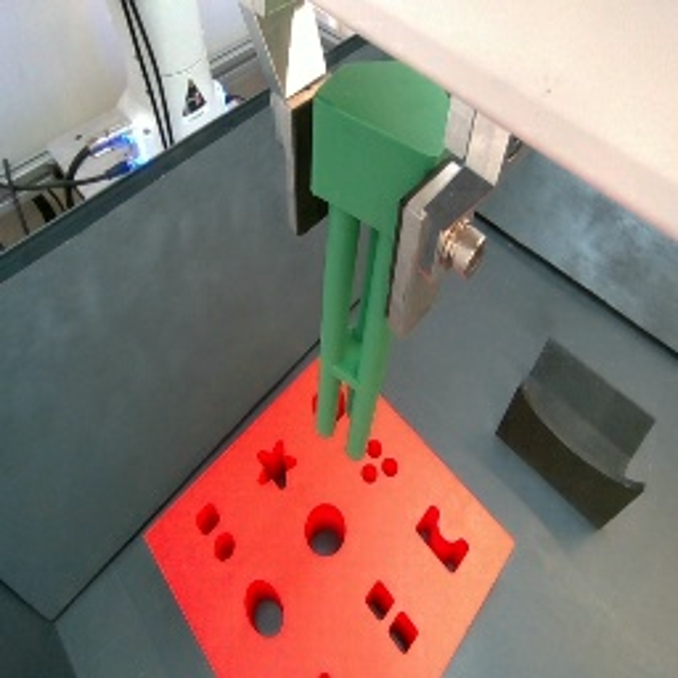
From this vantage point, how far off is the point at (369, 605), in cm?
Looks like 35.9 centimetres.
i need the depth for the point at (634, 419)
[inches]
Around 17.3 inches.
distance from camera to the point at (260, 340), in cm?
Estimated at 47.2 centimetres.
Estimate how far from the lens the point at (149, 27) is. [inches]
It's 19.8 inches away.
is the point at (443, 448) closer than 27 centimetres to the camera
No
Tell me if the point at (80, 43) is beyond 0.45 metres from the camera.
Yes
